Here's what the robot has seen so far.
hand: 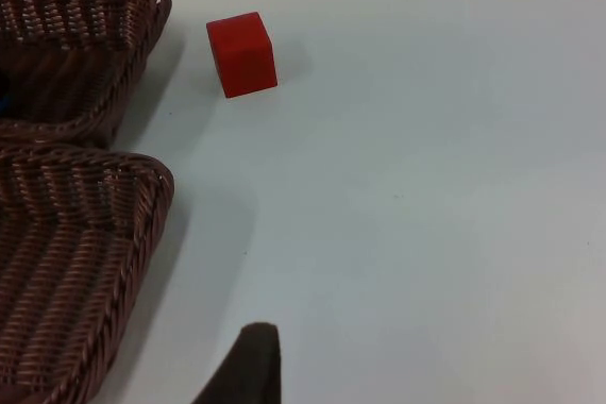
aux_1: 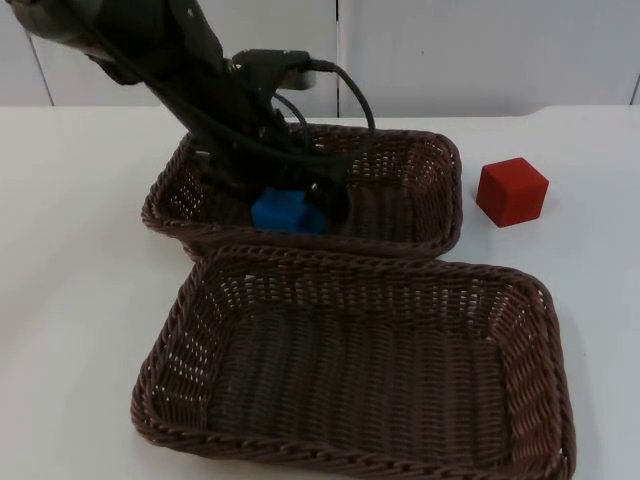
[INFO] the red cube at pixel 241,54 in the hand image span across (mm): 51
